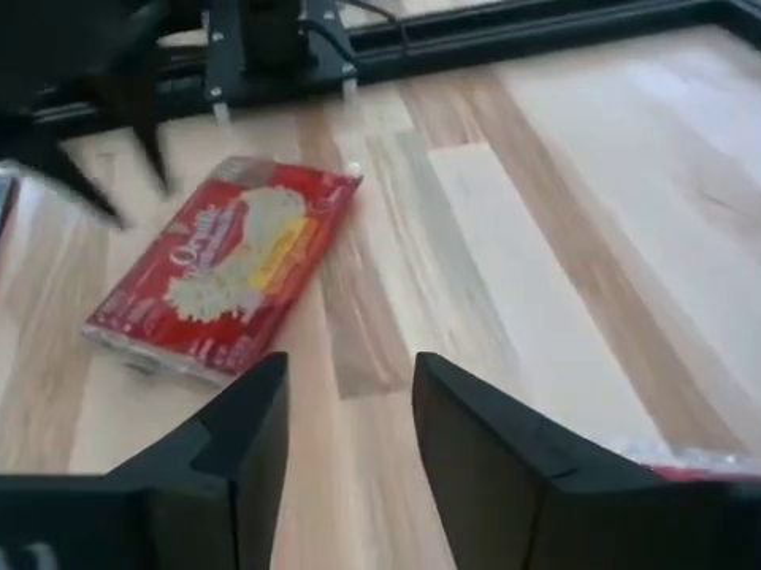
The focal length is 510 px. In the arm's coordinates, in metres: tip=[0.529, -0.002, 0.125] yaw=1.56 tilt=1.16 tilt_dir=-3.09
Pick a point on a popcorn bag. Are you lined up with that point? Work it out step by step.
Popcorn bag: pixel (191, 314)
Spot straight below the gripper: (382, 563)
Gap right in the image ≈ -0.090 m
Gap up in the image ≈ 0.125 m
Image right, in the arm's axes = (cos(yaw), sin(yaw)) = (cos(1.56), sin(1.56)) = (0.011, 1.000)
Image up, in the arm's axes = (-sin(yaw), cos(yaw)) = (-1.000, 0.011)
Move = gap right * image right + gap up * image up = -0.090 * (0.011, 1.000) + 0.125 * (-1.000, 0.011) = (-0.126, -0.089) m
Target = tip + move = (0.529, -0.002) + (-0.126, -0.089) = (0.403, -0.091) m
Distance to move = sqrt((-0.126)^2 + (-0.089)^2) = 0.154 m
Lined up (within 0.02 m)? 0.154 >= 0.02, so no
